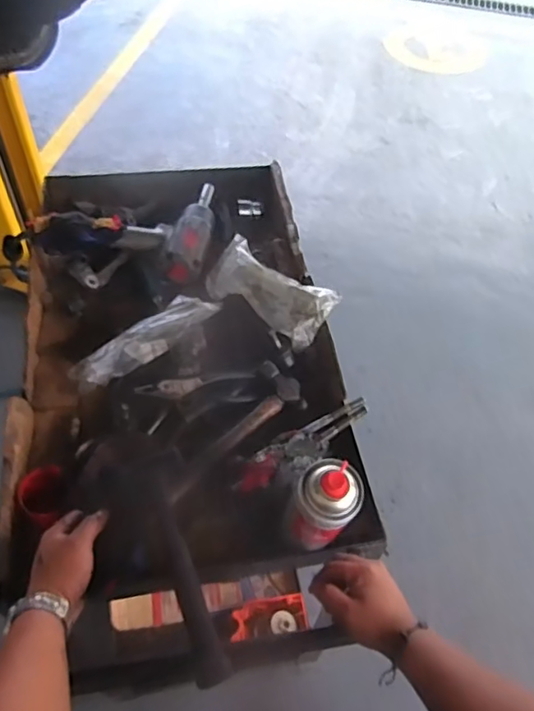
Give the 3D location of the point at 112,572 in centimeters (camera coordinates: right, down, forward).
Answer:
(-17.1, 24.2, 62.9)

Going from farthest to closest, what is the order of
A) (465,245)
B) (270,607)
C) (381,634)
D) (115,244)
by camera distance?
1. (465,245)
2. (270,607)
3. (115,244)
4. (381,634)

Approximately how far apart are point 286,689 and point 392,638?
2.669 ft

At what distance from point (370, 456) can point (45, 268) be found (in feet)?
3.552

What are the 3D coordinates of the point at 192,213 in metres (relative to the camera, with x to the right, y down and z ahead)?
(-0.134, -0.256, 1.016)

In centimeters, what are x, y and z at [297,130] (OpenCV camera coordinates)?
(14.5, -105.8, 266.0)

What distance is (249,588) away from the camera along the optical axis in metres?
1.396

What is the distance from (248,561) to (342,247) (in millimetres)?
1597

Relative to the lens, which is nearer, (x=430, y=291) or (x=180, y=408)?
(x=180, y=408)

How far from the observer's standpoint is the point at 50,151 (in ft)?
8.690

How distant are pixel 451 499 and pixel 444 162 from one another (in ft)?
5.632

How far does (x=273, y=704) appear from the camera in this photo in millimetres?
1254

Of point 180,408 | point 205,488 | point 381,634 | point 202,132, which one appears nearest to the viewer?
point 381,634

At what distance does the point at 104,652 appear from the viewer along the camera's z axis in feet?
4.116

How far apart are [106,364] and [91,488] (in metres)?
0.212

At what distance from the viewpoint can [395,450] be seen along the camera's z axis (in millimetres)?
1683

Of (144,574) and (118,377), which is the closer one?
(144,574)

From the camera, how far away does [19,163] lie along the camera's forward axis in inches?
75.71

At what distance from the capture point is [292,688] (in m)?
1.257

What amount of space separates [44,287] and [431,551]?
3.825 ft

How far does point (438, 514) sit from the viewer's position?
1.564 m

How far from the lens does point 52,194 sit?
3.623 ft

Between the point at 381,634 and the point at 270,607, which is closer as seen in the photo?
the point at 381,634
